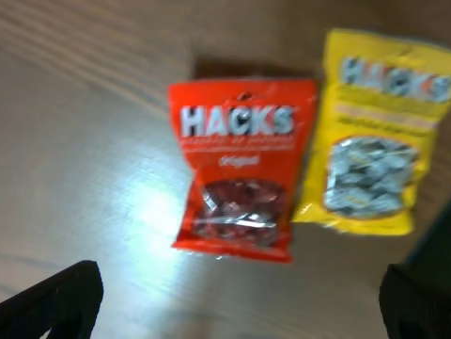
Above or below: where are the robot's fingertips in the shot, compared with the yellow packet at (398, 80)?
In the shot, the robot's fingertips are below the yellow packet at (398, 80).
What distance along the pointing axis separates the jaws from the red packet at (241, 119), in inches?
That'd be 6.4 in.
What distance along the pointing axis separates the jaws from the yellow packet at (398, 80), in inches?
That'd be 6.8 in.
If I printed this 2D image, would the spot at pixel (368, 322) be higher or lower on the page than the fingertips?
The spot at pixel (368, 322) is lower in the 2D image.
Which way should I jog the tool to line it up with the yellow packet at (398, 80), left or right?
Right, as far as I can tell.
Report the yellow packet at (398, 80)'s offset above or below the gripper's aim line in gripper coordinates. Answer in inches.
It's 1.2 in up in the gripper's frame.
